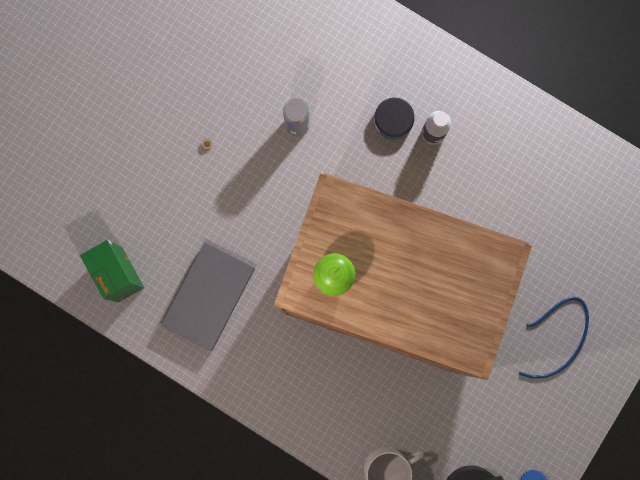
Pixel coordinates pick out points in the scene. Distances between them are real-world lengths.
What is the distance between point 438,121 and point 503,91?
22.9 cm

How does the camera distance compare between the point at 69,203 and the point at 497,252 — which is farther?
the point at 69,203

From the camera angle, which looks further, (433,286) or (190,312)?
(190,312)

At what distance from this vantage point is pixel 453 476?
2.084m

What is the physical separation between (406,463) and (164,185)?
770 millimetres

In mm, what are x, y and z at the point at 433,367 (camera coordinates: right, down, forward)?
(238, 267, 2140)

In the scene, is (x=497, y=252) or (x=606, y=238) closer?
(x=497, y=252)

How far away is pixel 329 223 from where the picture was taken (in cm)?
173.8

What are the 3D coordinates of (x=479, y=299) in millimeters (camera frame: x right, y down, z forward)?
(269, 100, 1724)

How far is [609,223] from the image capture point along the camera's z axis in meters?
2.172

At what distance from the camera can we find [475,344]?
67.58 inches

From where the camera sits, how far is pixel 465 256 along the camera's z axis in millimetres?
1732

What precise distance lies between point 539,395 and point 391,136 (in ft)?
2.050

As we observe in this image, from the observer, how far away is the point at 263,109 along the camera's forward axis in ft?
7.209

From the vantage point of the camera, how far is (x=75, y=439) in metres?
3.021

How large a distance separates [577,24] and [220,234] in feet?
5.090

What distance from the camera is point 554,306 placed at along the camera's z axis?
84.56 inches
